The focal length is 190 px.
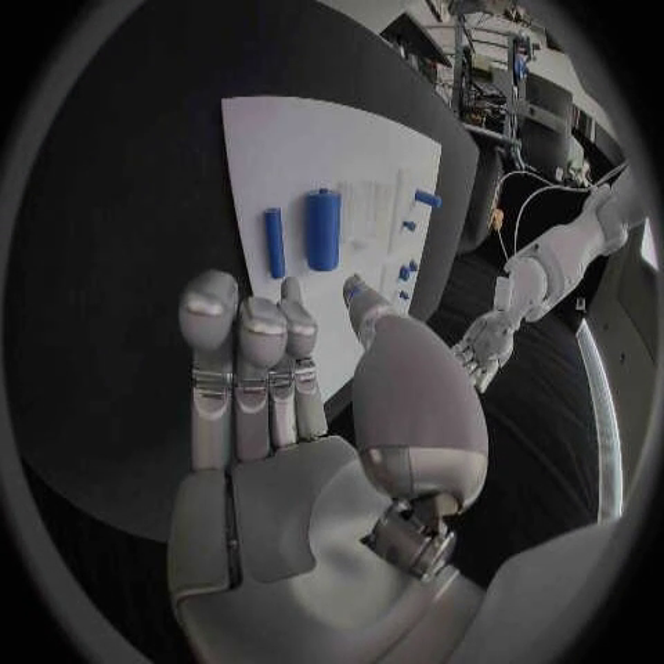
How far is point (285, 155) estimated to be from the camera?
12.6 cm

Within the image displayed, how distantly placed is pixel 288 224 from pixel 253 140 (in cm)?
6.7

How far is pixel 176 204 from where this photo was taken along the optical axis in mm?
95

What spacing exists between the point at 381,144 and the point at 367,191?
5.3 centimetres

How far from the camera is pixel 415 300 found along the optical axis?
499mm

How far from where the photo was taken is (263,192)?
131 mm

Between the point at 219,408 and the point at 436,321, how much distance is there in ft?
4.94

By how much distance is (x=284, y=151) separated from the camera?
124 mm

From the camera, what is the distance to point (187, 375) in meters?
0.15

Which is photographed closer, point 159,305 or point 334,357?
point 159,305

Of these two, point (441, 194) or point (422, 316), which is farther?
point (422, 316)

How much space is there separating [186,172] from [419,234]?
38.1 centimetres

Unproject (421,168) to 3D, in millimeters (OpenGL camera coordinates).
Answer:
(158, 216, -241)

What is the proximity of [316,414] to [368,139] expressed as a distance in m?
0.23

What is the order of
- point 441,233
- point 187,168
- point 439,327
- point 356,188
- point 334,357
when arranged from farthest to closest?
point 439,327 → point 441,233 → point 334,357 → point 356,188 → point 187,168

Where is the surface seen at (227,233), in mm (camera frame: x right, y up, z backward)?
(-79, 64, -131)

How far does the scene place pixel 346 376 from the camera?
1.262 feet

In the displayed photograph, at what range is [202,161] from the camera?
93mm

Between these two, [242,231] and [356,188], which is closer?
[242,231]

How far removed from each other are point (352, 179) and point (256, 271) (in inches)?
5.04

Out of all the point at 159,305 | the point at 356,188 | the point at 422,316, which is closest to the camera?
the point at 159,305

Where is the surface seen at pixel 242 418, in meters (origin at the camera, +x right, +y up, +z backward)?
(-0.041, -0.034, -0.083)

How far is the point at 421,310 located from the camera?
1.939ft
